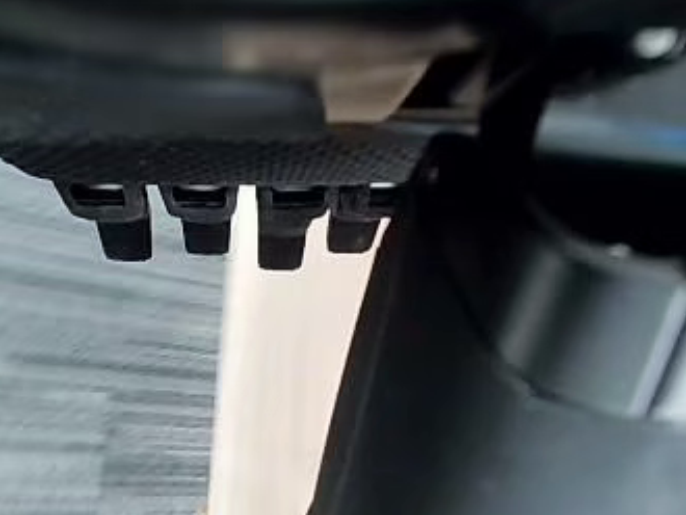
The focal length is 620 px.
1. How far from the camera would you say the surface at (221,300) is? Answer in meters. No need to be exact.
0.66
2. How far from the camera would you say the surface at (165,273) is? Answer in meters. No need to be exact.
0.63
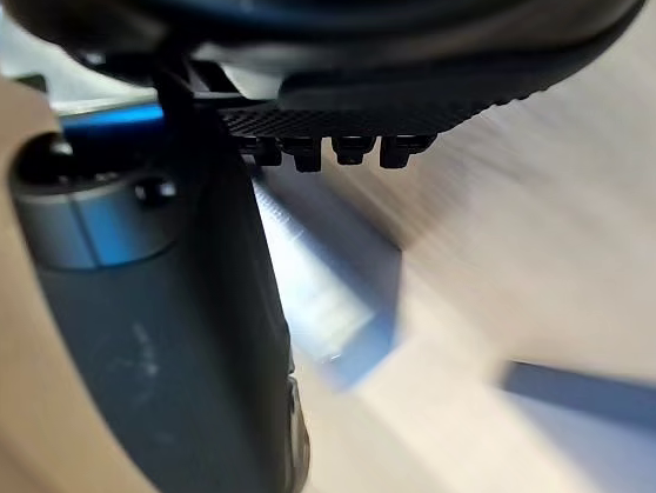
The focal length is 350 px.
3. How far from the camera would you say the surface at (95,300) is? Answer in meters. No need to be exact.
0.05
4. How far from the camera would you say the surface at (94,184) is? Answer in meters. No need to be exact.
0.04
